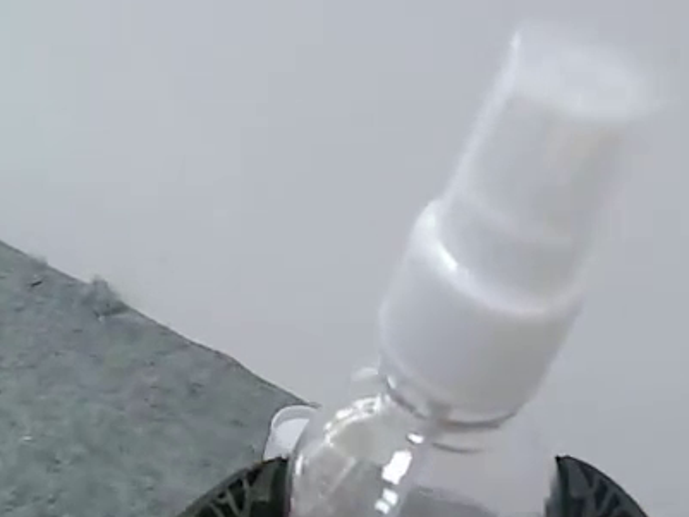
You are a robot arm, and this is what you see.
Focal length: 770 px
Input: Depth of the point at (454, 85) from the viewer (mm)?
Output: It's roughly 423 millimetres from the lens.
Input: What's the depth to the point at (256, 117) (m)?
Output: Its depth is about 0.48 metres.
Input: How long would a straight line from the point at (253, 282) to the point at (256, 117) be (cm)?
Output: About 10 centimetres apart.
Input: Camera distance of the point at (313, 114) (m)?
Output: Depth: 0.47 metres.
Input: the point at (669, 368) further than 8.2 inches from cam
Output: yes
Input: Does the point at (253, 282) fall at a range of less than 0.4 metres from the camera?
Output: no
